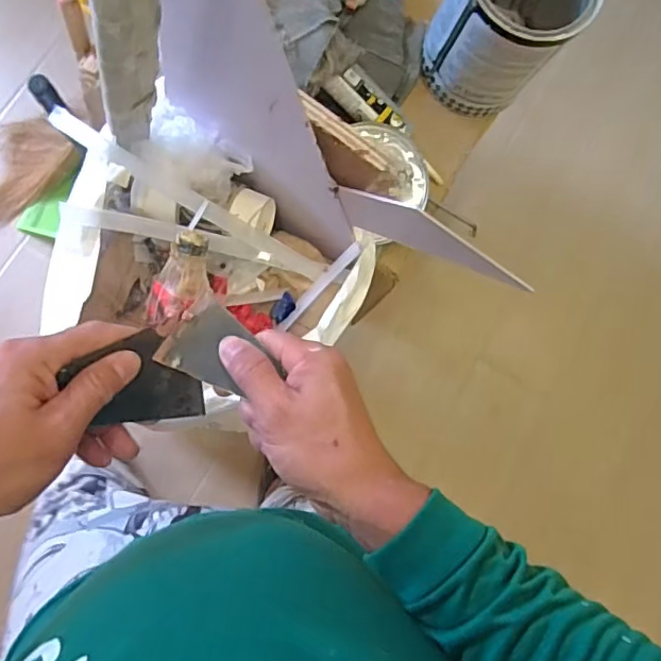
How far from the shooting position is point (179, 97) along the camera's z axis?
611 millimetres

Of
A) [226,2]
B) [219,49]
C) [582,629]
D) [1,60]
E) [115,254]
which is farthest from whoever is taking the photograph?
[1,60]

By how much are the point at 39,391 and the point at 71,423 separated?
24 millimetres

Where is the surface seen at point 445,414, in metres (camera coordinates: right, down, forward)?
(0.259, 0.189, 1.364)

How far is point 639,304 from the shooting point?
4.716 feet

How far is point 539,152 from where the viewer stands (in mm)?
1452

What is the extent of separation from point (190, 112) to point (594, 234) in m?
1.15

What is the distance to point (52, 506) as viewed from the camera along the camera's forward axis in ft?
2.22

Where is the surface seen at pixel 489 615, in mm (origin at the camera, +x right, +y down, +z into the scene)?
(84, 150, 324)

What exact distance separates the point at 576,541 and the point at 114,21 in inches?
66.80

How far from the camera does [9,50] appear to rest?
1.24m

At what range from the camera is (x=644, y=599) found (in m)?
1.60

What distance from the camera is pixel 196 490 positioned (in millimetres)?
1294

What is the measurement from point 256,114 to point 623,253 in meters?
1.15

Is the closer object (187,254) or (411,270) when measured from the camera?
(187,254)

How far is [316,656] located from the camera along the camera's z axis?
27.1 centimetres

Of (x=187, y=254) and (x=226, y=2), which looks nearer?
(x=226, y=2)

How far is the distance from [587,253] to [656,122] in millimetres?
349

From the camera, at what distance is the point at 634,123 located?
1435mm

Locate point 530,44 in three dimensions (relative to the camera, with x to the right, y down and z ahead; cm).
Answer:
(22.2, -31.9, 65.7)

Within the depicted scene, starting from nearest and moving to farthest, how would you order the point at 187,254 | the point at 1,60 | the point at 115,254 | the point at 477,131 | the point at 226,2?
the point at 226,2 < the point at 187,254 < the point at 115,254 < the point at 477,131 < the point at 1,60

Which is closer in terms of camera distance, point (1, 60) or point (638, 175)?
point (1, 60)

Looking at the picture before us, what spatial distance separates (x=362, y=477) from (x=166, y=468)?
101.9 centimetres
